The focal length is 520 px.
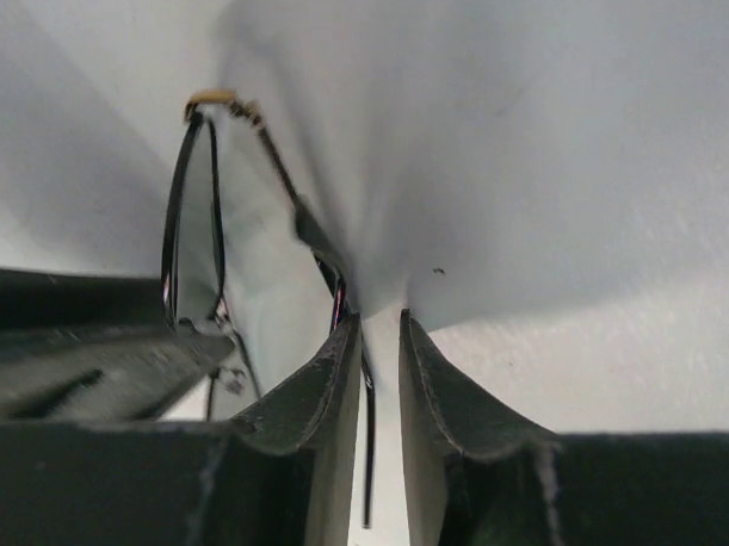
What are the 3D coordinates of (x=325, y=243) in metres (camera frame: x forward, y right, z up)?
(0.147, -0.011, 0.008)

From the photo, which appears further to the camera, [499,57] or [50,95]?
[50,95]

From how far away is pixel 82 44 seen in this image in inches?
5.61

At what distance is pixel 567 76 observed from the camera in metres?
0.10

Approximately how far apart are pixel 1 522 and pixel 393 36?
0.10 meters

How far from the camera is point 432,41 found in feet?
0.35

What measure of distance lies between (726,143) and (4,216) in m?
0.24

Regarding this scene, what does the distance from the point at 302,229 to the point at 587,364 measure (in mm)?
87

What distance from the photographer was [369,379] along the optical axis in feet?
0.56

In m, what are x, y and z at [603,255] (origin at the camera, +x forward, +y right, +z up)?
(0.117, 0.055, 0.004)

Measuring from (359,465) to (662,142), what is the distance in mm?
158

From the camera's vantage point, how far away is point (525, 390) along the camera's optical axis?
0.15m

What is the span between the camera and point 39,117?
0.17m

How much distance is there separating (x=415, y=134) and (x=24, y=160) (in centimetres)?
14.3

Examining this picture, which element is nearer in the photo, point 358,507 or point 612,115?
point 612,115

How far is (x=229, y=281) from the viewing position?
0.568 feet

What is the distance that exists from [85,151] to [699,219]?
0.566 ft

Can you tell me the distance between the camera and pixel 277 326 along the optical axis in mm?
176

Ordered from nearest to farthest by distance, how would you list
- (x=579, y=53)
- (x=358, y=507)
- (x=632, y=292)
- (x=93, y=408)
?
1. (x=579, y=53)
2. (x=632, y=292)
3. (x=93, y=408)
4. (x=358, y=507)

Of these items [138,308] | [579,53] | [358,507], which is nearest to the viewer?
[579,53]

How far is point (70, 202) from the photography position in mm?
182

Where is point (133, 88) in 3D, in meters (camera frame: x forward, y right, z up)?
(0.144, -0.064, 0.051)
